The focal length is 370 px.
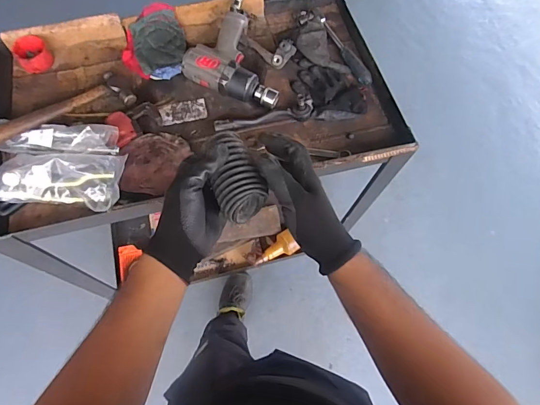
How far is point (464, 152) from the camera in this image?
1871 mm

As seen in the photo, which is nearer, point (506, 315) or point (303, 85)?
point (303, 85)

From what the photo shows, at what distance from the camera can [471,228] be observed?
1.594 m

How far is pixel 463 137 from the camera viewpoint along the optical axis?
1.881 metres

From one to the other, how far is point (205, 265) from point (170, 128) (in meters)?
0.737

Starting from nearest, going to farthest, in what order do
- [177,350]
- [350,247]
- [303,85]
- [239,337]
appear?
[350,247]
[303,85]
[239,337]
[177,350]

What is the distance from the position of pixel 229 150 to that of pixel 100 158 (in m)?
0.340

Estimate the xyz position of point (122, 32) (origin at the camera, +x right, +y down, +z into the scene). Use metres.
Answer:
(-0.348, -0.400, 0.837)

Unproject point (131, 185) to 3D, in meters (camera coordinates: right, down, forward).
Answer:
(-0.258, -0.033, 0.689)

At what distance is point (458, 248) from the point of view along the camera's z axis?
5.112ft

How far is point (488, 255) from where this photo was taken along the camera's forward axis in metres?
1.561

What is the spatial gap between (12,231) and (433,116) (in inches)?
76.63

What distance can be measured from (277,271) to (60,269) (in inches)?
34.31

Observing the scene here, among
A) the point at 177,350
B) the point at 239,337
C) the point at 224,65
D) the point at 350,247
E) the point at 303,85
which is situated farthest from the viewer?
the point at 177,350

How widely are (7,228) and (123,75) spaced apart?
1.259 ft

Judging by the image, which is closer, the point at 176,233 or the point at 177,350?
the point at 176,233

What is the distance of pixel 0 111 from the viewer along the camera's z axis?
0.777m

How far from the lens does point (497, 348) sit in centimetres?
147.8

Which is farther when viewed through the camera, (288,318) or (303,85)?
(288,318)

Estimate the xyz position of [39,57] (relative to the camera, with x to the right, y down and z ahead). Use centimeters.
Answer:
(-50.7, -32.0, 78.2)

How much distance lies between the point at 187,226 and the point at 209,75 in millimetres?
450

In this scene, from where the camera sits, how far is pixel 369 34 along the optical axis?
232.3 centimetres

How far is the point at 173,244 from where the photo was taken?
42.7 centimetres
